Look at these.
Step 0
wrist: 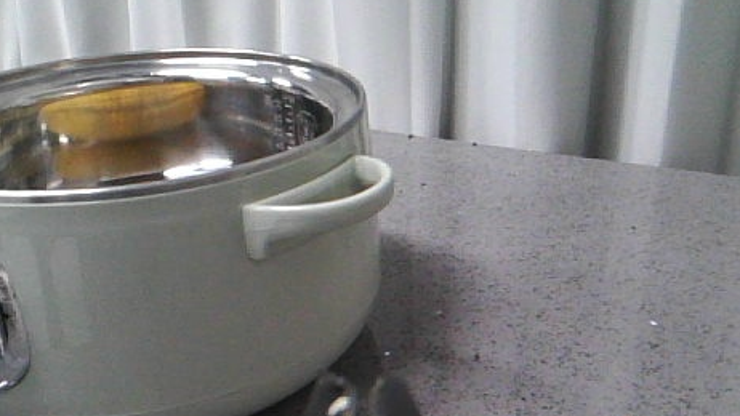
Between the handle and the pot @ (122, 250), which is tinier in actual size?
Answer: The handle.
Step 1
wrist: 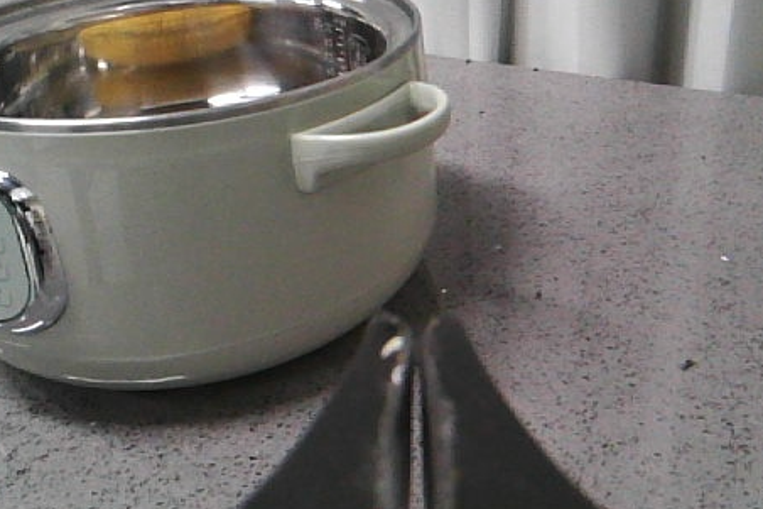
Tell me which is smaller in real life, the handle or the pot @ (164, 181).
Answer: The handle.
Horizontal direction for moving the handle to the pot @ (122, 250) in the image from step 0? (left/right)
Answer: Left.
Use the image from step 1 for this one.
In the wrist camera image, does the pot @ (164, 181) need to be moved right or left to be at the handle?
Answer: Right.
